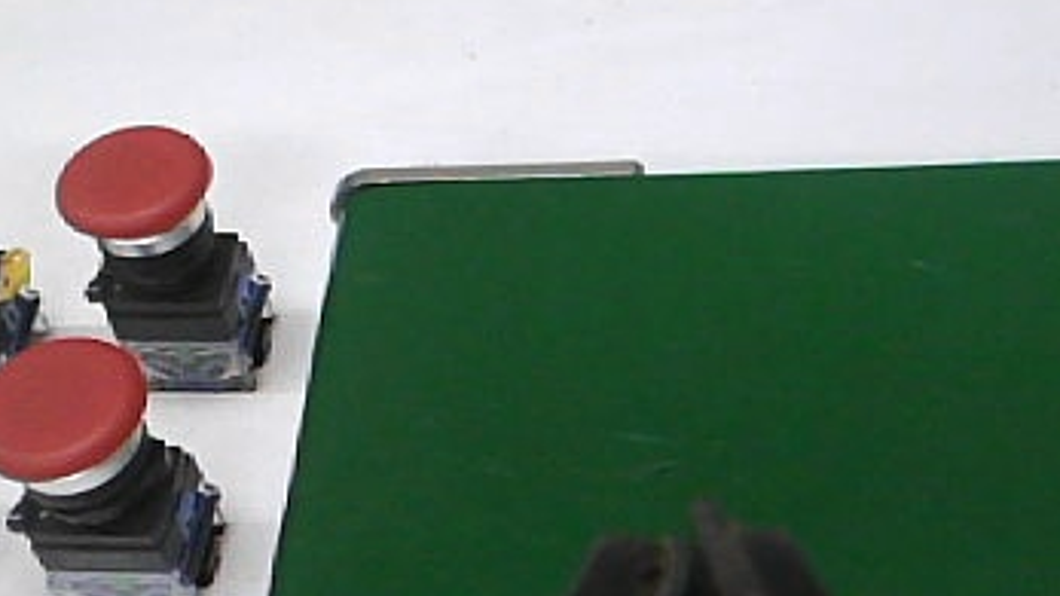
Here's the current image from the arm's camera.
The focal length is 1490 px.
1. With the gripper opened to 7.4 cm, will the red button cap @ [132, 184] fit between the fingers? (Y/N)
Y.
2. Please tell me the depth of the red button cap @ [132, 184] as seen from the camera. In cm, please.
37.8 cm.
